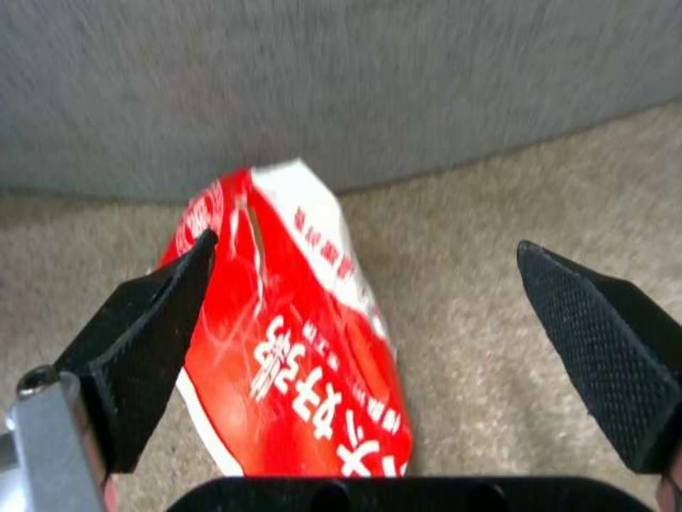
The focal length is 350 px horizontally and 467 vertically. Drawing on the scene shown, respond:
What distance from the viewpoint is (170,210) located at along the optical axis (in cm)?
25.2

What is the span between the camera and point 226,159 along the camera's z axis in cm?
21.6

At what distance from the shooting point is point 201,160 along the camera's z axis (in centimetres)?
21.6

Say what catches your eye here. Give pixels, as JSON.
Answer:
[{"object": "wrapper", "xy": [298, 342]}]
